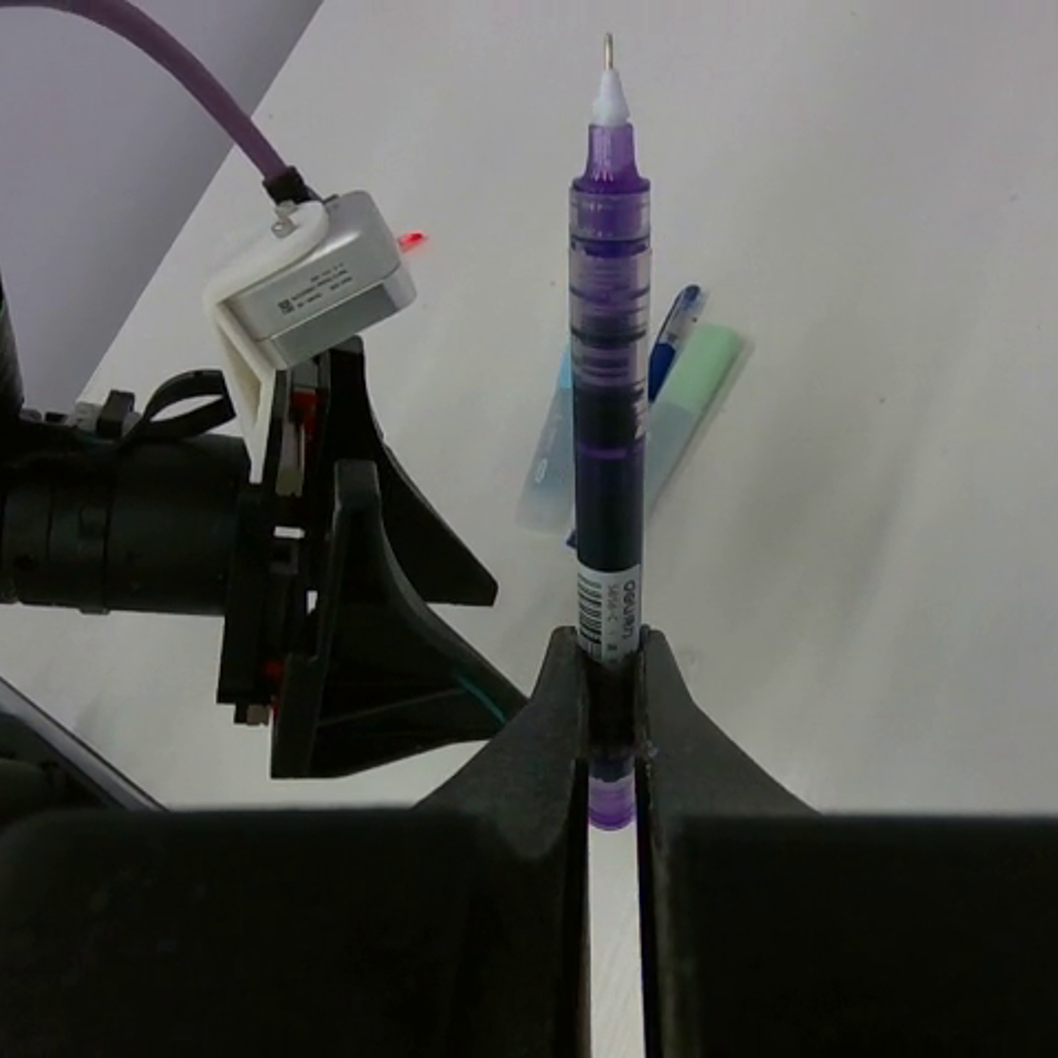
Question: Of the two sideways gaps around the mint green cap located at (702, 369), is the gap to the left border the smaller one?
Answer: No.

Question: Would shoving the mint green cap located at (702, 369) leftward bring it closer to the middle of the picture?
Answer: Yes.

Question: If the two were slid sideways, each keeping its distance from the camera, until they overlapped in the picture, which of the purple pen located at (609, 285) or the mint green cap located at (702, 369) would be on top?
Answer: The purple pen.

